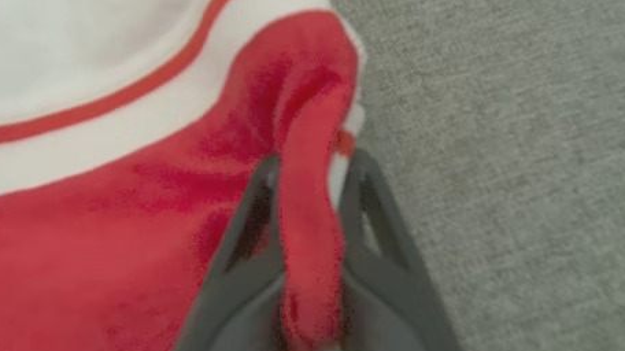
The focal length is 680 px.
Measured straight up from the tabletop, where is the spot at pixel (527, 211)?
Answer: Around 0.0 cm.
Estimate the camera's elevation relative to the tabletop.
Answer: Around 10.5 cm.
